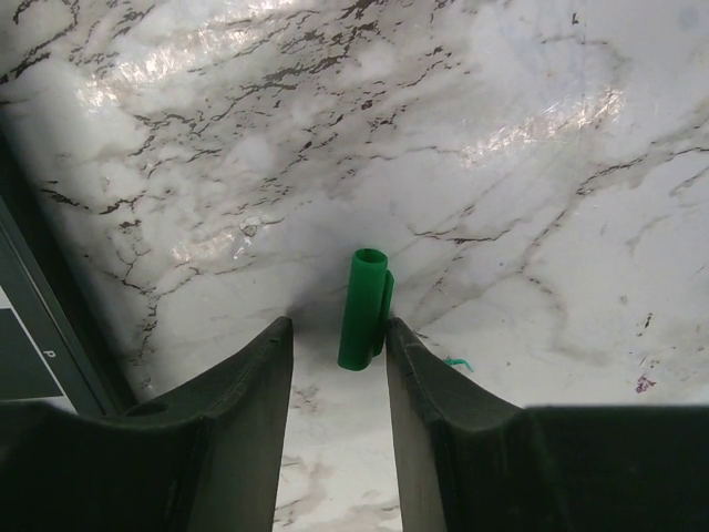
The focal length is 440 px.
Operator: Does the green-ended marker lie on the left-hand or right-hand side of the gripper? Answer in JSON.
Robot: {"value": "right"}
